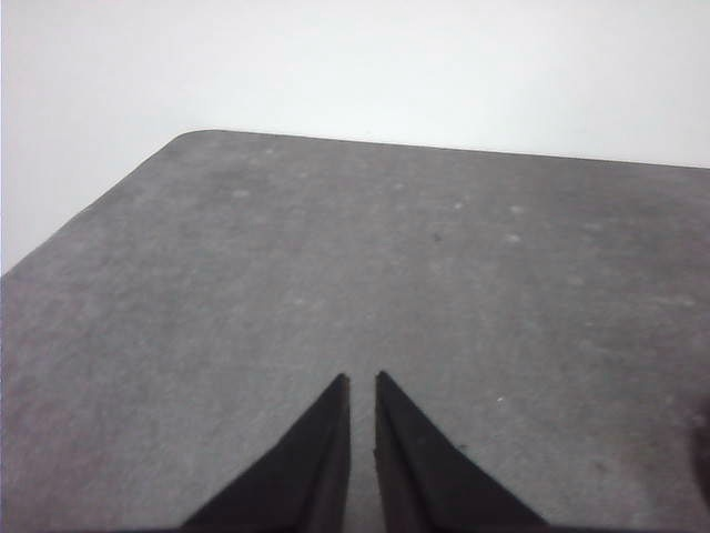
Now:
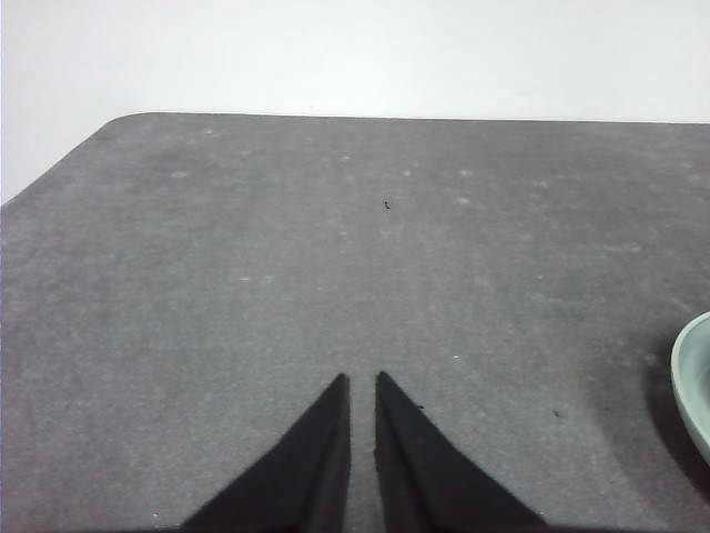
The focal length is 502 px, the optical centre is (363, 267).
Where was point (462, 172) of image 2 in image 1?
[513, 209]
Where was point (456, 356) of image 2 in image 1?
[501, 399]
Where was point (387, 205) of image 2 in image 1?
[438, 238]
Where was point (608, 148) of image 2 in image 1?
[665, 193]
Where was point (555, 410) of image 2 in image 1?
[598, 463]
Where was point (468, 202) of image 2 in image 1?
[519, 240]
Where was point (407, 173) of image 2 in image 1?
[459, 206]
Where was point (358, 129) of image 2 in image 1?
[412, 158]
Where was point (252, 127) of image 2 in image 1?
[310, 150]
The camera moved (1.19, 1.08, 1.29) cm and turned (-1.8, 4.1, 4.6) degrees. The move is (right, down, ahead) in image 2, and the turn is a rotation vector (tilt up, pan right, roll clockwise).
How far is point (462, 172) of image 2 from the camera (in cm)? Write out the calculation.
In image 1: (513, 209)
Lens distortion: small
With the camera's turn undone = (513, 209) rotated by (1.8, -4.1, -4.6) degrees = (470, 184)
Shift in y = 184 - 172 = 12 px
Pixels from centre = 184 - 267 = -83 px
Depth = (focal length * move down - pixels from centre * move ahead) / shift = (502 * 1.08 - (-83) * 1.29) / 12 = (542.16 - (-107.07)) / 12 = 649.23 / 12 = 54.1 cm
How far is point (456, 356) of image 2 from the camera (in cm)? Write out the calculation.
In image 1: (501, 399)
Lens distortion: small
With the camera's turn undone = (501, 399) rotated by (1.8, -4.1, -4.6) degrees = (471, 370)
Shift in x = 471 - 456 = 15 px
Pixels from centre = 471 - 363 = 108 px
Depth = (focal length * move right - pixels from centre * move ahead) / shift = (502 * 1.19 - 108 * 1.29) / 15 = (597.38 - 139.32) / 15 = 458.06 / 15 = 30.5 cm
